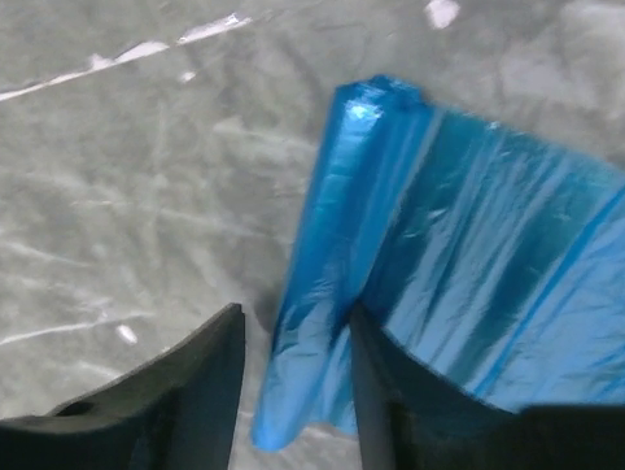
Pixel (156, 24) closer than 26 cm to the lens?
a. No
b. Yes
b
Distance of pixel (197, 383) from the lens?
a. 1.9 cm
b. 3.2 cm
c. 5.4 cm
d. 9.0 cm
d
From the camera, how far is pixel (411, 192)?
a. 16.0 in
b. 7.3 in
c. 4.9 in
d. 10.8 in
c
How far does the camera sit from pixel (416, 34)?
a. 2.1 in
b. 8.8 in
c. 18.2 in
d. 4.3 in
d
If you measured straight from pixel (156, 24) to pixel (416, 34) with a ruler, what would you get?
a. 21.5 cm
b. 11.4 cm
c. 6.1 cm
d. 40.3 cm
c
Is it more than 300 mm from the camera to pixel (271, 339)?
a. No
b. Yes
a
